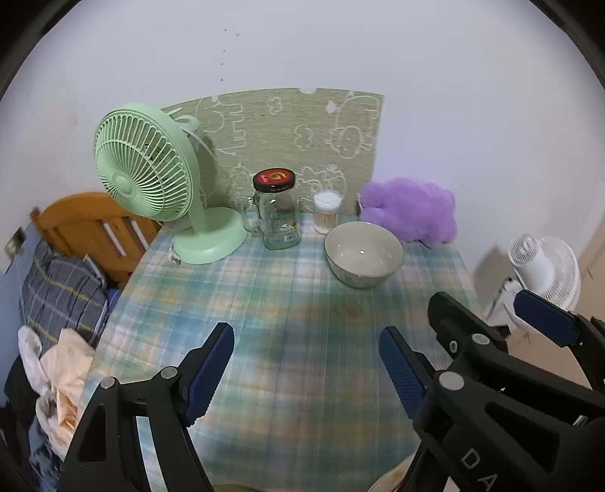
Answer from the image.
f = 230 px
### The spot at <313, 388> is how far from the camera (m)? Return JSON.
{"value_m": 0.269}

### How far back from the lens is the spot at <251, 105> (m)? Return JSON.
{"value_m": 0.355}

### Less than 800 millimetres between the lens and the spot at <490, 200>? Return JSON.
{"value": true}

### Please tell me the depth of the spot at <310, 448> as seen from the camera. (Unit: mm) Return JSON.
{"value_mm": 215}

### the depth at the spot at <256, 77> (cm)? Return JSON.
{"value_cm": 31.3}

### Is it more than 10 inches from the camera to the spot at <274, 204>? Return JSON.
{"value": true}

